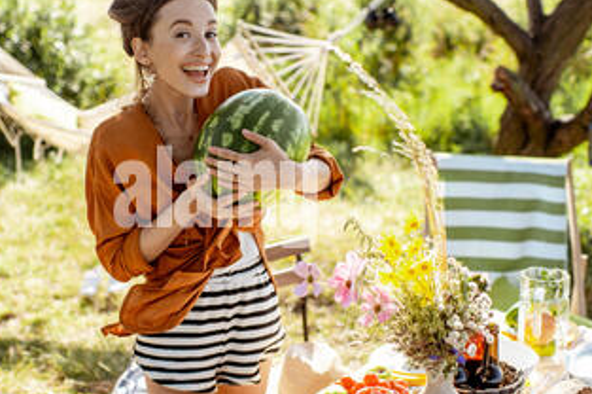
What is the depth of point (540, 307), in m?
2.06
